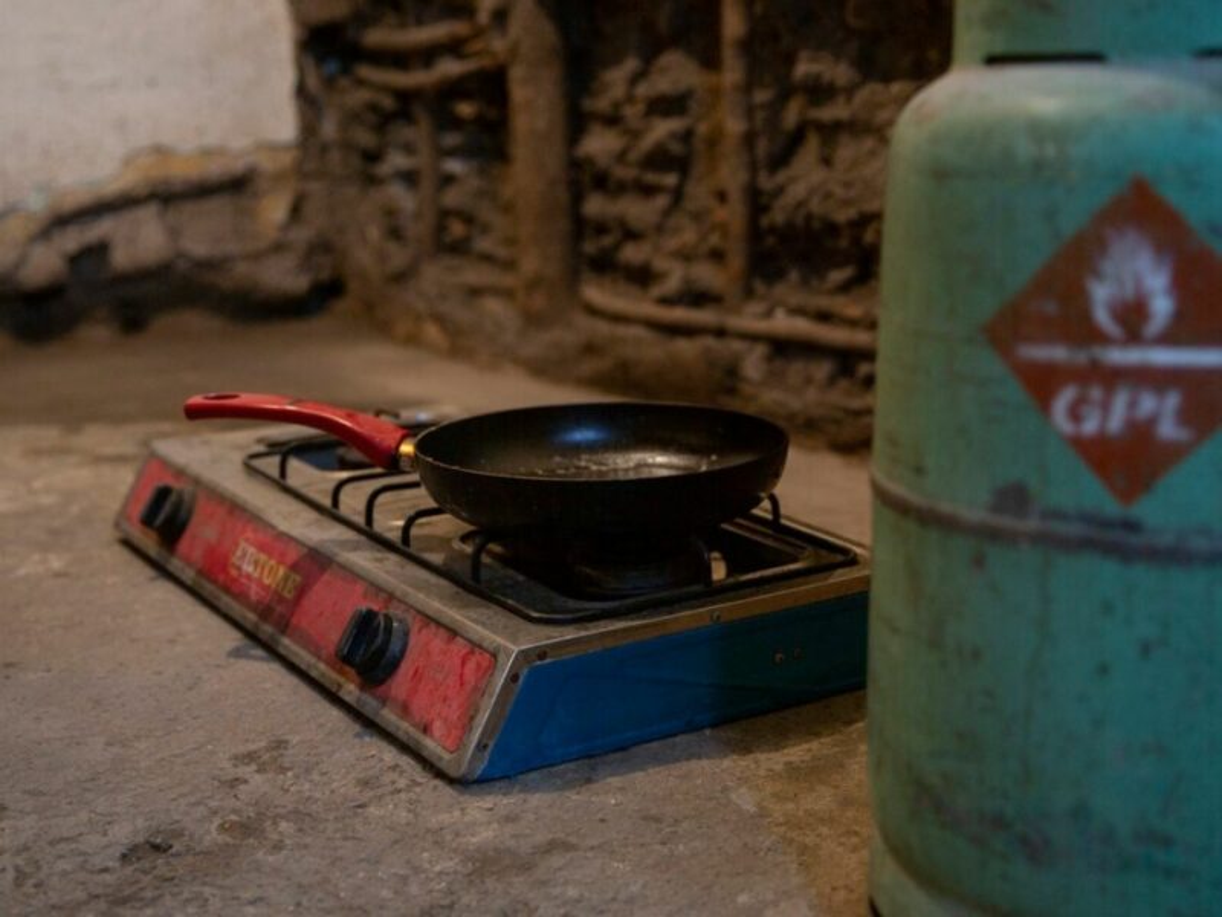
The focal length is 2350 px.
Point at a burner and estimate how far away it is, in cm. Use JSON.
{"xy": [497, 607], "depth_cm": 142.4}
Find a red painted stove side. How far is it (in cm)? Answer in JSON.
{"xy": [323, 609], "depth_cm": 153.4}
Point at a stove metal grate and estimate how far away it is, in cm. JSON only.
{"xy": [509, 578], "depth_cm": 148.0}
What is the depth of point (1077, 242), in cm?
109.8
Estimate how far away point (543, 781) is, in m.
1.395
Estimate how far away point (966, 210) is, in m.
1.121
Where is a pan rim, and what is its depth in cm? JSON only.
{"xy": [610, 482], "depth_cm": 138.2}
